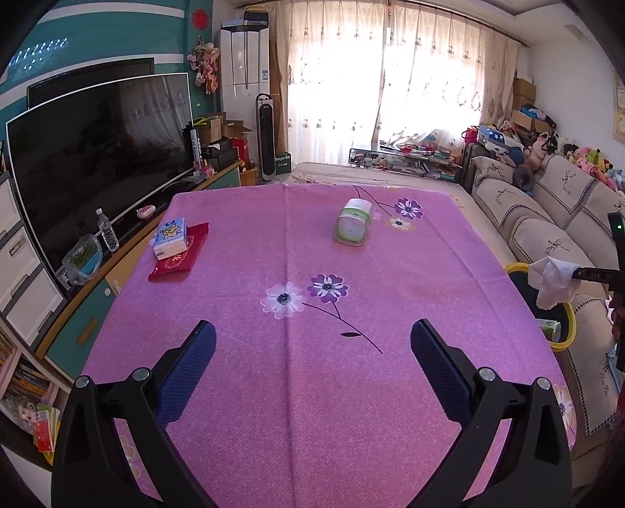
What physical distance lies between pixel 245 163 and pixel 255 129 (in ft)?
1.17

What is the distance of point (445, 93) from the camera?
1.88 metres

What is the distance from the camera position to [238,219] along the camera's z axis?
15.73 inches

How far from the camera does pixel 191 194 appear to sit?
44.8 cm

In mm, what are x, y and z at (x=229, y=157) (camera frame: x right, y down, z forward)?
(-681, -847, 1833)

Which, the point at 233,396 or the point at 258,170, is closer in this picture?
the point at 233,396

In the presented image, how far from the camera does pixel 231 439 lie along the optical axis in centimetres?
14.5

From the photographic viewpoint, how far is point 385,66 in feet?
6.20

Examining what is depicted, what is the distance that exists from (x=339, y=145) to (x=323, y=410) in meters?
2.77

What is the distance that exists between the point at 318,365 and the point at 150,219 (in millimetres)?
1311

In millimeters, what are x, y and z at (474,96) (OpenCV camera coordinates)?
(1852, -1818, 1768)

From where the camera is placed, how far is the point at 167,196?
1.33 m

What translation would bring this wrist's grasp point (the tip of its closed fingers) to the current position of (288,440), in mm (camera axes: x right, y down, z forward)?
(-17, 109, 18)

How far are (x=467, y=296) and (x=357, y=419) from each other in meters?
0.21

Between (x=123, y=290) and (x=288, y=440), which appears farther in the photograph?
(x=123, y=290)

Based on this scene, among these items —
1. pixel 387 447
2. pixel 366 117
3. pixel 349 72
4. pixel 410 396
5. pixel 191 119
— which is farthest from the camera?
pixel 366 117

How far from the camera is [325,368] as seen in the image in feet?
0.66

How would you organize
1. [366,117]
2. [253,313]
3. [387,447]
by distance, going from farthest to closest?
[366,117] > [253,313] > [387,447]

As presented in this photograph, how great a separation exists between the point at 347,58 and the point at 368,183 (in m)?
1.50

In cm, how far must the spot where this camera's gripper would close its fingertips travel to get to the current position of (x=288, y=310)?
12.7

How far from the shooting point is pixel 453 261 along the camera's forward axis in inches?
12.62

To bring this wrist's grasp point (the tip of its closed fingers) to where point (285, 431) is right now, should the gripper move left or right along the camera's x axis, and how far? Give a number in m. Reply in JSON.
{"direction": "left", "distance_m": 0.020}

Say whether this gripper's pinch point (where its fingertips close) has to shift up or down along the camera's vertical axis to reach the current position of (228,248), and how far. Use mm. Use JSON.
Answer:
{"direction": "up", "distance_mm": 47}

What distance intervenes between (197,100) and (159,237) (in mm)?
2136

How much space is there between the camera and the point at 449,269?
307 mm

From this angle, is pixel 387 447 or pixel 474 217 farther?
pixel 474 217

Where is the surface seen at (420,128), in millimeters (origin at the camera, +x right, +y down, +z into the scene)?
(1255, -1471, 2261)
